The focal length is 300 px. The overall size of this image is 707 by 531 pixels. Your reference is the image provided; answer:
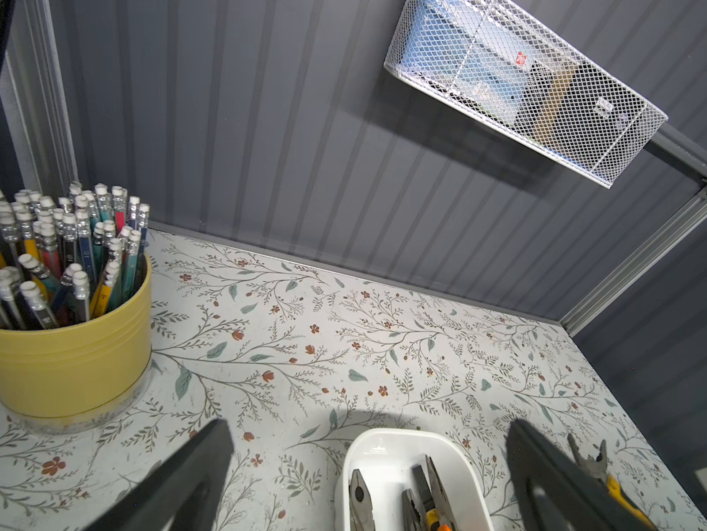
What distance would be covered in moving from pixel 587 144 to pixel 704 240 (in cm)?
48.7

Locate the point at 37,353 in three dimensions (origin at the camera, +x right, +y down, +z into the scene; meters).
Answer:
(-0.217, 0.057, 0.215)

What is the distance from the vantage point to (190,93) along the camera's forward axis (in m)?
0.451

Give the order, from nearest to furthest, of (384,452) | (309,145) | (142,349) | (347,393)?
(142,349)
(384,452)
(347,393)
(309,145)

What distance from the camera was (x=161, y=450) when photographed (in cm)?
31.2

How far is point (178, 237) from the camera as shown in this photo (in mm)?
533

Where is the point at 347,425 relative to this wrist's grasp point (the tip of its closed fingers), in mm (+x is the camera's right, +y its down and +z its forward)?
(-12, 149, 303)

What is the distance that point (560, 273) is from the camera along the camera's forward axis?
747mm

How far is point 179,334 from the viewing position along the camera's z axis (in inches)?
16.05

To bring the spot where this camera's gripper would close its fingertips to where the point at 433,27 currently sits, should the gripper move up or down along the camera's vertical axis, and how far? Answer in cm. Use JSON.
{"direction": "up", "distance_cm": 32.5}

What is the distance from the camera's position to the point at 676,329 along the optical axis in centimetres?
63.1

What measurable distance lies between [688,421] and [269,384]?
0.839 meters

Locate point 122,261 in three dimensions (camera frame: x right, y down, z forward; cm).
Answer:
(-18.7, -0.3, 25.1)

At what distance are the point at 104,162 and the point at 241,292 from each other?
0.296 m

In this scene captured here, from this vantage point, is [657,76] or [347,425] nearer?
[347,425]

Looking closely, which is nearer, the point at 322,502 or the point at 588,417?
the point at 322,502

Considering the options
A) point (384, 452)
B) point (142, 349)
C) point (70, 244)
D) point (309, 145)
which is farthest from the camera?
point (309, 145)

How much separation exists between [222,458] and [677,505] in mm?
803

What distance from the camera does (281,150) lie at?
0.512 meters

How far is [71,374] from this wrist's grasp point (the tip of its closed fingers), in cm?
26.8

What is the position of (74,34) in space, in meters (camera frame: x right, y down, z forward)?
(-0.359, -0.279, 0.401)

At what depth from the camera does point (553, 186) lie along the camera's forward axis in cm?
59.6

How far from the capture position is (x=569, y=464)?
0.232 feet

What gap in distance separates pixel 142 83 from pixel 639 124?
705 mm

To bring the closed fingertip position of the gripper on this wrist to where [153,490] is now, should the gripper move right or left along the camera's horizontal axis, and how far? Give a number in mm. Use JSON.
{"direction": "left", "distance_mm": 48}

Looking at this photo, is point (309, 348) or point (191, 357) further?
point (309, 348)

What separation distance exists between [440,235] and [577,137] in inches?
11.39
